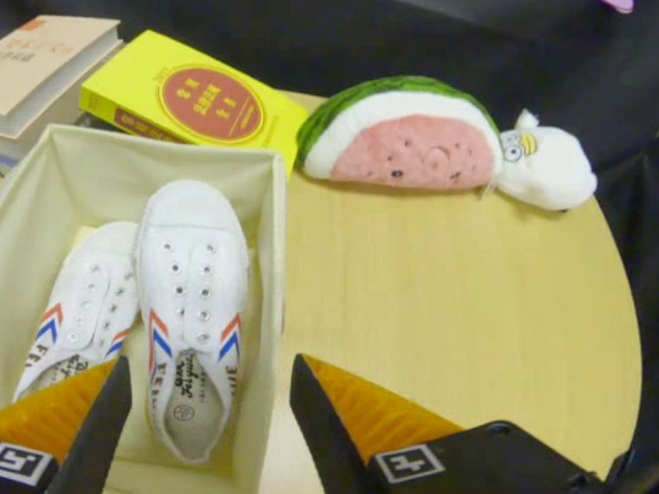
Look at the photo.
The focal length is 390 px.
[request] What's the straight distance from pixel (423, 453) over to pixel (142, 100) in centimeters?
[reply] 40.1 cm
[request] Locate the storage box and estimate the distance from the camera (centimeters).
[reply] (4, 258), 18.7 cm
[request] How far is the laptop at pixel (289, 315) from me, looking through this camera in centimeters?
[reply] Not in the image
[request] How far does pixel (239, 191) sit from pixel (499, 129) in centimeters?
[reply] 68.4 cm
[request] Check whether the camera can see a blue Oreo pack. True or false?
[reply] False
